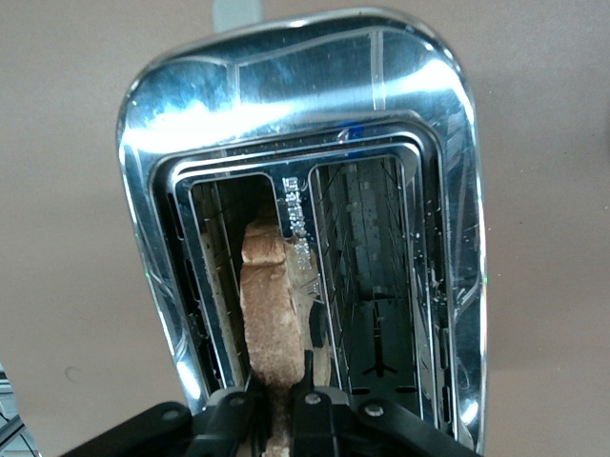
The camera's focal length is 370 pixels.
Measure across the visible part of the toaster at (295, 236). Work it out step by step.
Actual span ≈ 14.5 cm
Opposite edges: (139, 246), (483, 226)
Span in the image = √((483 − 139)² + (246 − 226)²) = 345 px
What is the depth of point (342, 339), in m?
0.186
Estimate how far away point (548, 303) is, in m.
0.335
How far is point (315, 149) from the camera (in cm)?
14.1
